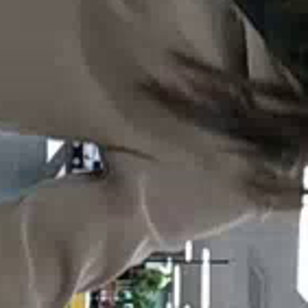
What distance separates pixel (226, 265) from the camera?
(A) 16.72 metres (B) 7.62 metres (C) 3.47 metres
(B) 7.62 metres
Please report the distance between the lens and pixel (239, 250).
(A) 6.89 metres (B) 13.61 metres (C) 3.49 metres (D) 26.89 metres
(A) 6.89 metres
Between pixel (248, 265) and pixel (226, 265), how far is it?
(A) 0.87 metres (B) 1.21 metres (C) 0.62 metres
(B) 1.21 metres
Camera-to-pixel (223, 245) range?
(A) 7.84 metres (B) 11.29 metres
(A) 7.84 metres
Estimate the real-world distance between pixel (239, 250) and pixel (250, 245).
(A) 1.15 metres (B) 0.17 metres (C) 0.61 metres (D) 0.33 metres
(C) 0.61 metres
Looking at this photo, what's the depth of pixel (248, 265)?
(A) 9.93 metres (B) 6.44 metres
(B) 6.44 metres
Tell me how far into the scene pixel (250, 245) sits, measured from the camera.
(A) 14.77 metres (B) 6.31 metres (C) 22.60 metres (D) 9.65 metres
(B) 6.31 metres
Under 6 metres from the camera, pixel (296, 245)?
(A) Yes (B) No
(A) Yes
